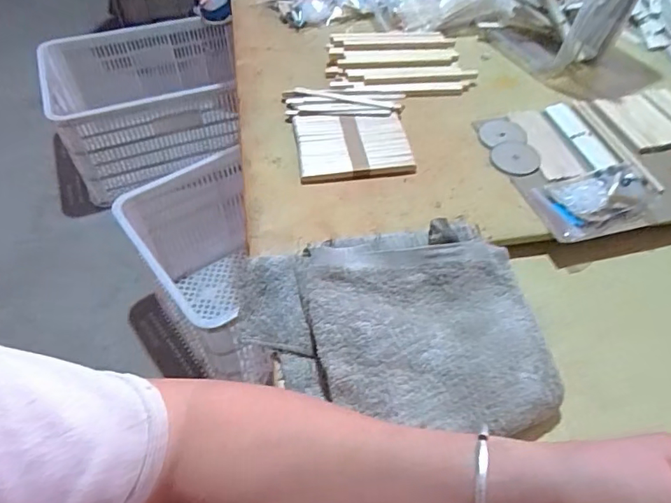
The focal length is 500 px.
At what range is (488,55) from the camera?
0.721 meters

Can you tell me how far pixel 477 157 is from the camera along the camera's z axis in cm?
56.0

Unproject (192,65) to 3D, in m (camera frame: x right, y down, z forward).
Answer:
(-0.471, -0.616, 1.684)

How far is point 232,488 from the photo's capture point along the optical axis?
0.302 metres

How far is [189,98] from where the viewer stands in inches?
54.38

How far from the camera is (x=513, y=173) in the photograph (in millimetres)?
544

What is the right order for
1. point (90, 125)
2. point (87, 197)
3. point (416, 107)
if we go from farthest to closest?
1. point (87, 197)
2. point (90, 125)
3. point (416, 107)

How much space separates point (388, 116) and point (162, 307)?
38.33 inches

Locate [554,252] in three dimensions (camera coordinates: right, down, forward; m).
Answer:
(0.218, 0.001, 0.492)

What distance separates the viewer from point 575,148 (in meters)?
0.580

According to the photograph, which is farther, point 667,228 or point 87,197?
point 87,197

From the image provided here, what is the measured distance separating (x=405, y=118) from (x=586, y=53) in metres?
0.310

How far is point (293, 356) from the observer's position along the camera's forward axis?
410mm

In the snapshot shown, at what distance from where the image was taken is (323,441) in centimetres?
30.3

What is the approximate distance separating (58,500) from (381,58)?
586 mm

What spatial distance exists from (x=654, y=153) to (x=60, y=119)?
52.24 inches

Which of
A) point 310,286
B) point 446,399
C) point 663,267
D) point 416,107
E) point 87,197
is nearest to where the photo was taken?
point 446,399

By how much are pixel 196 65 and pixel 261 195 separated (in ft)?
4.445

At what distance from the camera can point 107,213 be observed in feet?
5.061

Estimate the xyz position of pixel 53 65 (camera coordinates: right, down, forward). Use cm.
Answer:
(-86.3, -57.0, 158.1)

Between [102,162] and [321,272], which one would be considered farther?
[102,162]

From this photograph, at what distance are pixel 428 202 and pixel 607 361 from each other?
8.75 inches

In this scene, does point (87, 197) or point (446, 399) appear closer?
point (446, 399)
